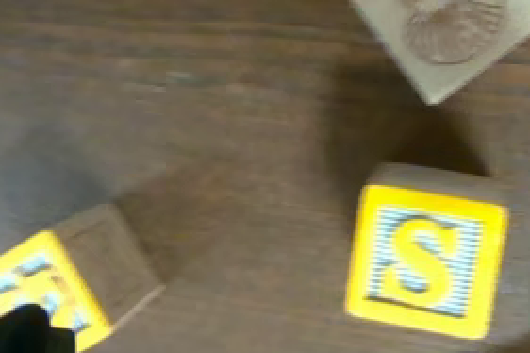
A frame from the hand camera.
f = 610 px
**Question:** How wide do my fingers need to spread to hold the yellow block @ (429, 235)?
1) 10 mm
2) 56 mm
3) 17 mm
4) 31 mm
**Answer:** 4

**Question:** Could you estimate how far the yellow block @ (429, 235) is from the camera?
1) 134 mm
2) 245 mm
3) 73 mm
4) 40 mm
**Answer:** 1

